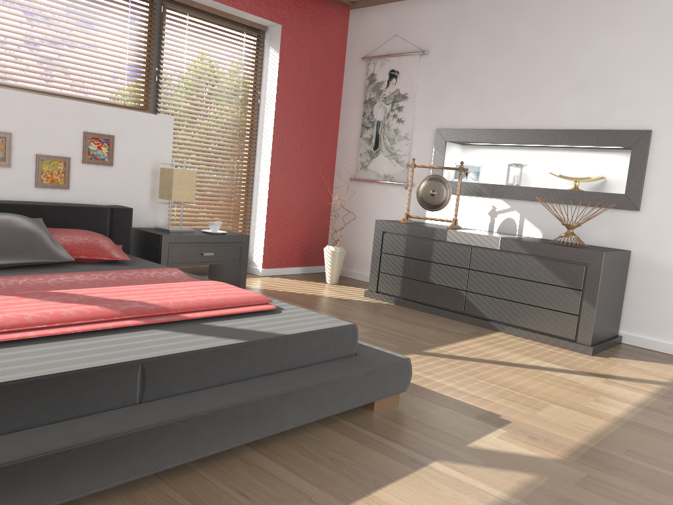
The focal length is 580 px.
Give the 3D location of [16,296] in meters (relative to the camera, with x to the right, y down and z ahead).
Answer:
(-1.09, 0.15, 1.99)

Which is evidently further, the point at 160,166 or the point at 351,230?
the point at 351,230

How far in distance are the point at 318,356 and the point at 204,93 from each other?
3.16 m

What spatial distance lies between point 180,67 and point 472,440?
352cm

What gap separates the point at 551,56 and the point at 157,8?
9.30 ft

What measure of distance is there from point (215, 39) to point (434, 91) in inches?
71.1

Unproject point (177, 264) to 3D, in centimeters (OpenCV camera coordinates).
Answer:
(-104, 8, 379)

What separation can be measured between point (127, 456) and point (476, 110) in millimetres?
3802

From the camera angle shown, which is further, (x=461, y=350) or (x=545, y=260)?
(x=545, y=260)

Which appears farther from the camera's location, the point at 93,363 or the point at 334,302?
the point at 334,302

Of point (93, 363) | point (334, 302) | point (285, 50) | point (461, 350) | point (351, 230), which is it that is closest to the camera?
point (93, 363)

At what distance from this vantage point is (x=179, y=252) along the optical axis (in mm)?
3794

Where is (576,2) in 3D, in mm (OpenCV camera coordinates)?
(1636, -1699, 3969)

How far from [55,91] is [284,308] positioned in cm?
245

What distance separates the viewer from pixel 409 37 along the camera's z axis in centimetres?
491

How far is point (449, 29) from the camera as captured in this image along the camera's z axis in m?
4.64

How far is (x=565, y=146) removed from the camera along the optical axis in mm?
4213

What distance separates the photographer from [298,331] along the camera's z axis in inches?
81.9

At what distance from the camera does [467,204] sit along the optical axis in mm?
4566

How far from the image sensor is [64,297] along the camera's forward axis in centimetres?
204

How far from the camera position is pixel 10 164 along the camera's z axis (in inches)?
133

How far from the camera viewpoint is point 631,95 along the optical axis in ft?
12.3

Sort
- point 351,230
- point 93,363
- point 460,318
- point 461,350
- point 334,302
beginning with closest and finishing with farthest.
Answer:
point 93,363, point 461,350, point 460,318, point 334,302, point 351,230
